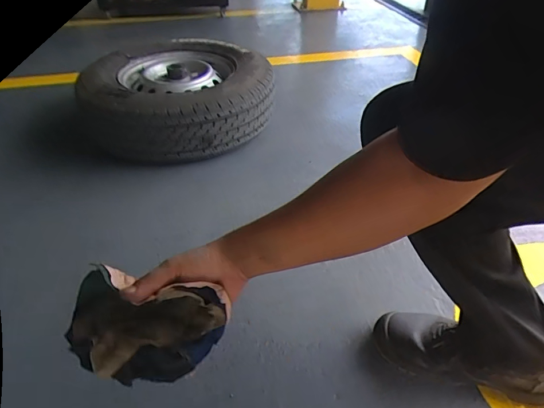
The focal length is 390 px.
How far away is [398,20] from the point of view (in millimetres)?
2291

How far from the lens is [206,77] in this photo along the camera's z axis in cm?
131.0

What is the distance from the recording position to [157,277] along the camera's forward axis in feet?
1.378

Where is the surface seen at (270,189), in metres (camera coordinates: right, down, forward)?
(-0.003, -0.044, 1.167)

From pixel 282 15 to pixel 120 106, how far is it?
6.044ft

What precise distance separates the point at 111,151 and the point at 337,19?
1802mm

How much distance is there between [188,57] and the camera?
4.873 feet

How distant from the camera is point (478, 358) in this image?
0.599 m

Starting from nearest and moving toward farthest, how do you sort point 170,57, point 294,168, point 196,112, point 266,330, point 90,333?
point 90,333
point 266,330
point 196,112
point 294,168
point 170,57

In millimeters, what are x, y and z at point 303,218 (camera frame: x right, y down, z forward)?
(34, 16, 426)

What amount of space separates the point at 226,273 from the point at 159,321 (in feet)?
0.296

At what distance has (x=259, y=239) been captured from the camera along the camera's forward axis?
0.445 metres

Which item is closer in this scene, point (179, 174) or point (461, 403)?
point (461, 403)

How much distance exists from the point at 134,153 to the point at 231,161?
285 mm

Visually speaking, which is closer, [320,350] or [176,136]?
[320,350]

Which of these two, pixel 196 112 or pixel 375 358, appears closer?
pixel 375 358

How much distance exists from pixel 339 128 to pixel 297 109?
0.163 meters

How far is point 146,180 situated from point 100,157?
6.14 inches

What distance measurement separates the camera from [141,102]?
3.617ft

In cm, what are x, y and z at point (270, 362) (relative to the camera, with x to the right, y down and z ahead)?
(-0.3, 28.3, 69.9)

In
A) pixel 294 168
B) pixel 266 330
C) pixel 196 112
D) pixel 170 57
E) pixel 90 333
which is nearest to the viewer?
pixel 90 333

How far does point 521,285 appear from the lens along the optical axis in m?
0.543

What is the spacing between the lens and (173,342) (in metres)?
0.424
